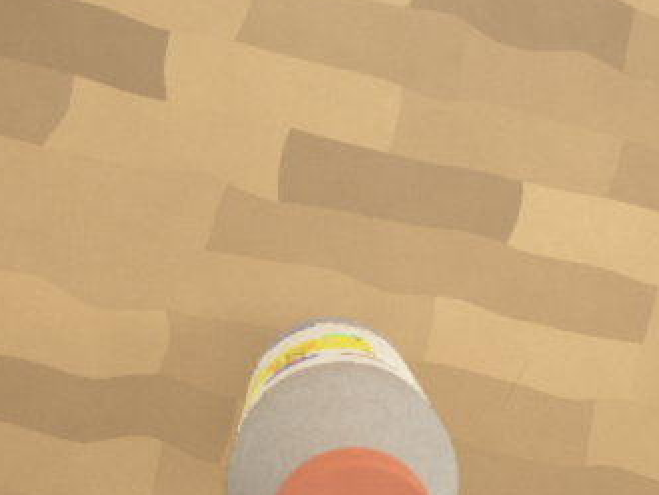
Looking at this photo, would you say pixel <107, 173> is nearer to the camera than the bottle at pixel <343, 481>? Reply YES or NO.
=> NO
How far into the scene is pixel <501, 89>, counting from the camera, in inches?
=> That's 11.3 inches.
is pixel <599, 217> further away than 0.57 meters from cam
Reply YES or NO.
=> NO
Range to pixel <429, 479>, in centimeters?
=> It's 18.2 centimeters away.
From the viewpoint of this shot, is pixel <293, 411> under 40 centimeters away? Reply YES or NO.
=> YES
